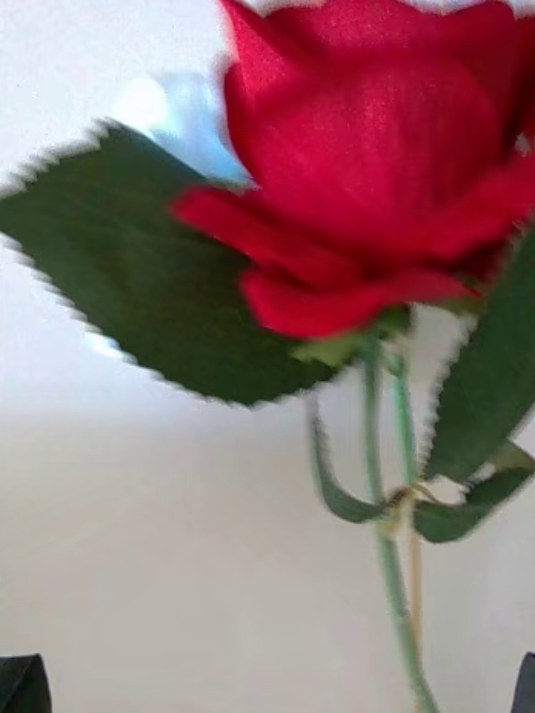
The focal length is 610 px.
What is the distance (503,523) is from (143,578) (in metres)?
0.151

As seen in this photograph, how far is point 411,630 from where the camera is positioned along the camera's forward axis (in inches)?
9.44

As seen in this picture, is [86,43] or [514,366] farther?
[86,43]

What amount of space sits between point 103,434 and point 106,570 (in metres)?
0.050

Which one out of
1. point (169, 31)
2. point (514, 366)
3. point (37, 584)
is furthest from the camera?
point (169, 31)

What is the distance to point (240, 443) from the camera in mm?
232

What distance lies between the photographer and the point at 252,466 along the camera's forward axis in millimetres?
233

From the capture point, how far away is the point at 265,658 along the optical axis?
22.7 cm

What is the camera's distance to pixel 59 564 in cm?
21.5

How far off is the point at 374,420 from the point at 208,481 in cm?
7.1

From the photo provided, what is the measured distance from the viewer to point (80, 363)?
8.77 inches

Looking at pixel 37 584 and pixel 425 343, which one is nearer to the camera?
pixel 37 584

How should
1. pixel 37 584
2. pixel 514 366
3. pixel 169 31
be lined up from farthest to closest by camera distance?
pixel 169 31, pixel 37 584, pixel 514 366

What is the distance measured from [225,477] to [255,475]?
1.2cm

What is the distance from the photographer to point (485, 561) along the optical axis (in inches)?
9.83

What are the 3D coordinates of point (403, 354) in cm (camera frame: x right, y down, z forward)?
(5.6, -0.1, 24.9)

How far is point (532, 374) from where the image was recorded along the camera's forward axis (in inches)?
4.61

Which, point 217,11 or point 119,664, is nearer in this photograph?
point 119,664

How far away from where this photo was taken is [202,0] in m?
0.245

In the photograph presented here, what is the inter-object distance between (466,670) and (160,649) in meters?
0.127

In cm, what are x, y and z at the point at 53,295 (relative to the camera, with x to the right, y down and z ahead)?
(-7.8, -2.2, 22.3)

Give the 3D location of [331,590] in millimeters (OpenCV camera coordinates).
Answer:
(25, 93, 235)

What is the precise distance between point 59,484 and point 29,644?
0.057 meters
